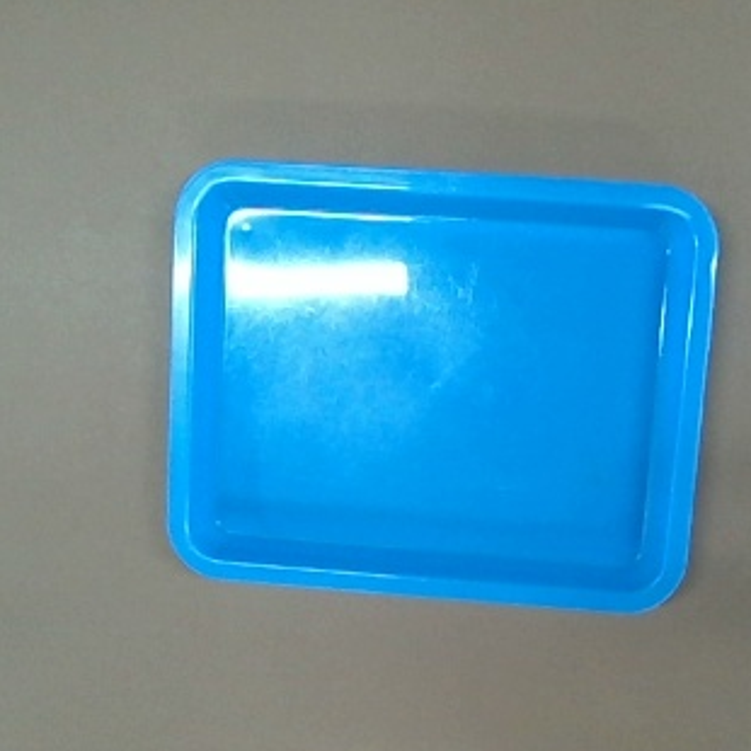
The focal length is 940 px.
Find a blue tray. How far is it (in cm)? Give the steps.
Position in the image: (442, 388)
Edge pixels: (171, 367), (705, 403)
Span in pixels = √((705 - 171)² + (403 - 367)²) = 535 px
Real span ≈ 33.7 cm
Distance = focal length × real span / span in pixels = 940 × 33.7 / 535 = 59.2 cm
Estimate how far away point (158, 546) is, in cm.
63.8
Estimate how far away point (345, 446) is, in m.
0.622
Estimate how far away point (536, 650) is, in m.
0.635
